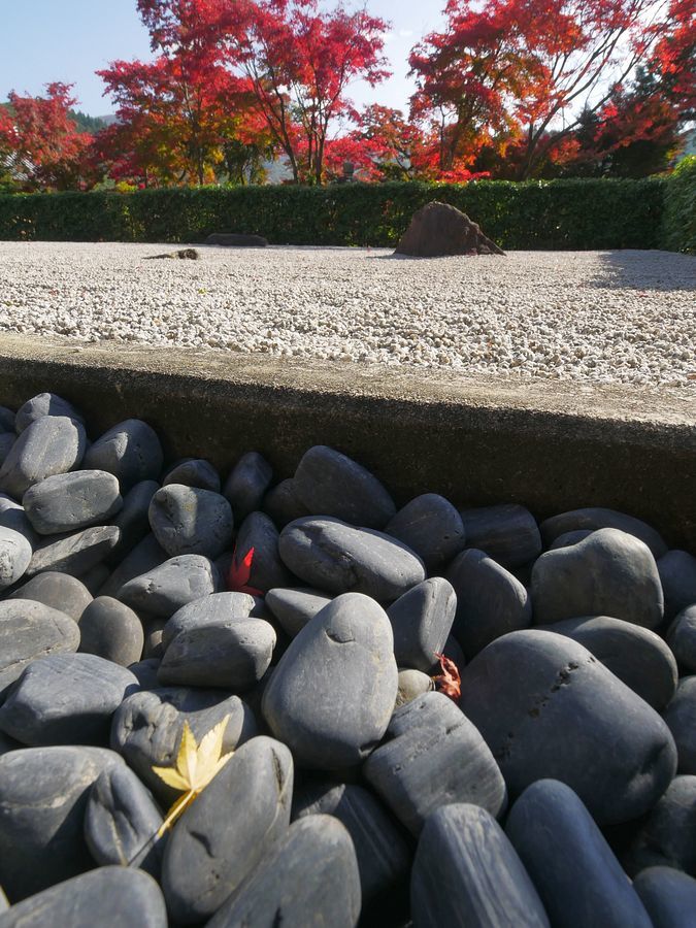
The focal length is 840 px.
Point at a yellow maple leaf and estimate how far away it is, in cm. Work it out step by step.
Position in the image: (193, 767)
Edges: (157, 835), (228, 715)
Size in the image = √((228 - 157)² + (835 - 715)²) = 139 px
Actual size ≈ 6.9 cm
Distance = focal length · actual size / size in the image = 840 · 6.9 / 139 = 41.7 cm
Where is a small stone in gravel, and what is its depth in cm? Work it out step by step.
Position in the image: (335, 684)
Edges: (308, 766), (364, 597)
Size in the image = √((364 - 308)² + (766 - 597)²) = 178 px
Actual size ≈ 9.1 cm
Distance = focal length · actual size / size in the image = 840 · 9.1 / 178 = 42.9 cm
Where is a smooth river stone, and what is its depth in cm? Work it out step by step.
Position in the image: (567, 723)
Edges: (474, 659), (662, 791)
Size in the image = √((662 - 474)² + (791 - 659)²) = 230 px
Actual size ≈ 11.6 cm
Distance = focal length · actual size / size in the image = 840 · 11.6 / 230 = 42.4 cm
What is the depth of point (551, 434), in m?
0.575
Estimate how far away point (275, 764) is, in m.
0.398
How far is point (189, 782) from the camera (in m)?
0.407
